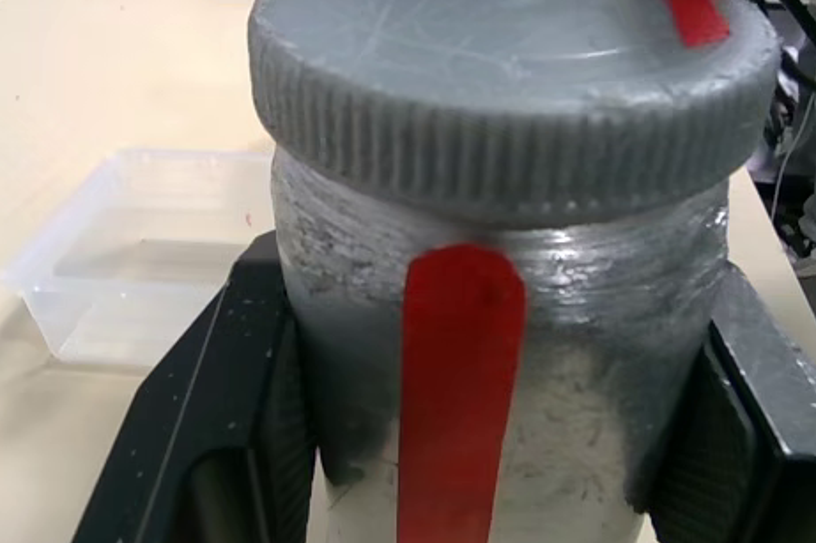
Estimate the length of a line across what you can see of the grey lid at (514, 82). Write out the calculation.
Actual size: about 4.5 cm
Edges: (250, 60), (767, 103)
Apparent size = sqrt((767 - 250)^2 + (103 - 60)^2) = 519 px
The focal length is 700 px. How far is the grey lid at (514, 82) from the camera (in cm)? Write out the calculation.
Distance = focal length * actual size / apparent size = 700 * 4.5 / 519 = 6.1 cm
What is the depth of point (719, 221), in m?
0.064
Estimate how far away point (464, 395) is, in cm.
6.1
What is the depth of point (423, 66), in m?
0.057
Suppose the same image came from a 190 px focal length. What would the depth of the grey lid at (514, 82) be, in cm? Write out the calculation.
Distance = focal length * actual size / apparent size = 190 * 4.5 / 519 = 1.6 cm
